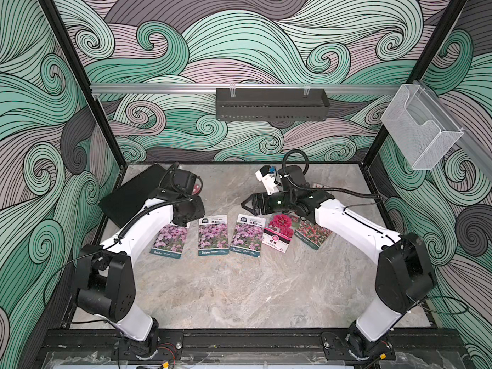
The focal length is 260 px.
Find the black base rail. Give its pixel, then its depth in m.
(56, 345), 0.755 m
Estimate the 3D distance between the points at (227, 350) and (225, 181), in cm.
64.9
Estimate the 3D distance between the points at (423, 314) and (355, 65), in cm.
85.8
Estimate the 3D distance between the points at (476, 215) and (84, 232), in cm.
127.2
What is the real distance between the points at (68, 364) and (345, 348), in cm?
78.4
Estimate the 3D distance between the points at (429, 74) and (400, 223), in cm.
55.8
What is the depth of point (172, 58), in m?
0.904
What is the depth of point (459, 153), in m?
0.773
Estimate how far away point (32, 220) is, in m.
0.717
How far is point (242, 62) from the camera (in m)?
0.905
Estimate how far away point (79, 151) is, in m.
0.941
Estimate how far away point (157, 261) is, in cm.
92.2
